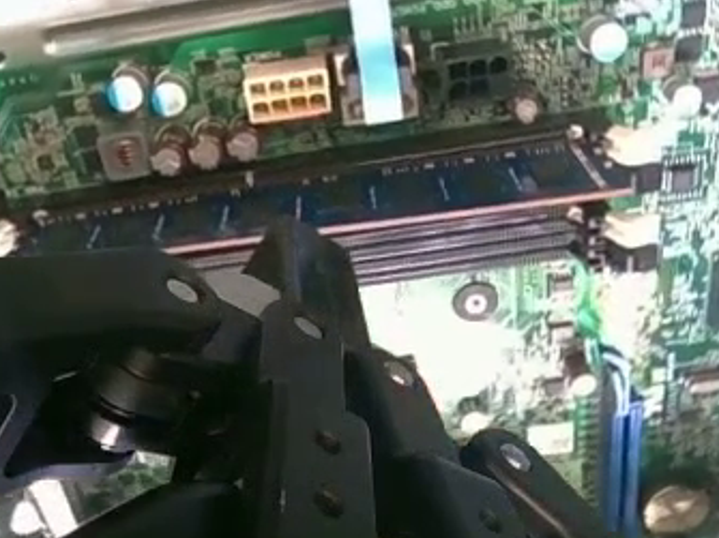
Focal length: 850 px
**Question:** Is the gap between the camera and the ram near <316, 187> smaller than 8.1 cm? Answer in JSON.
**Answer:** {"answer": false}

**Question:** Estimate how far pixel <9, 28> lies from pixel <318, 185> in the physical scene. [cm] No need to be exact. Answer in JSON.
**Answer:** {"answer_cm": 8}

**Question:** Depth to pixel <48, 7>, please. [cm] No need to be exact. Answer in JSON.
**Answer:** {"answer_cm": 19}

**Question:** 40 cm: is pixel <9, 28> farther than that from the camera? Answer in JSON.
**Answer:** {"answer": false}

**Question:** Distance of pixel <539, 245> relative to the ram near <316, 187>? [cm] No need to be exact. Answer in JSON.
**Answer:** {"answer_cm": 6}

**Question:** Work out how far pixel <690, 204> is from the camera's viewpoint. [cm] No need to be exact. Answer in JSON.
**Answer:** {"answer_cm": 22}

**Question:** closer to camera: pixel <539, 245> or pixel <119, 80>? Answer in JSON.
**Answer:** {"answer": "pixel <119, 80>"}

